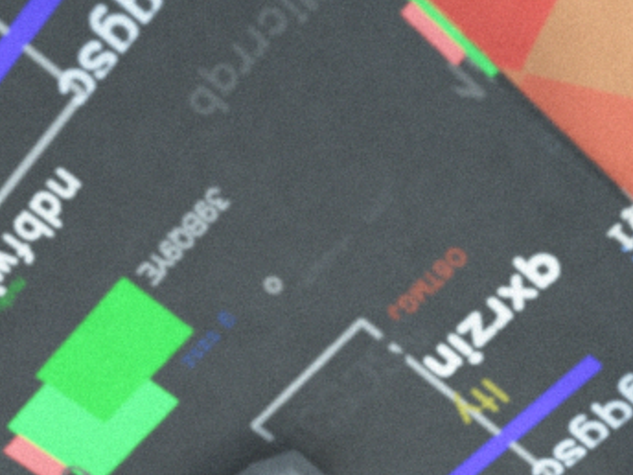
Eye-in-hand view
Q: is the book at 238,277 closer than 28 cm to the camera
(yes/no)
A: Yes
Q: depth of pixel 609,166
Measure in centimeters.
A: 11.5 cm, roughly.
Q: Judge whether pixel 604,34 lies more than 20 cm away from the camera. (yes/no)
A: No
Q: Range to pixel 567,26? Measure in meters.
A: That's 0.109 m.
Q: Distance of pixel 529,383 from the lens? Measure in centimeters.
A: It's about 11.7 cm away.
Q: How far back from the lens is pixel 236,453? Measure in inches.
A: Around 4.9 in.
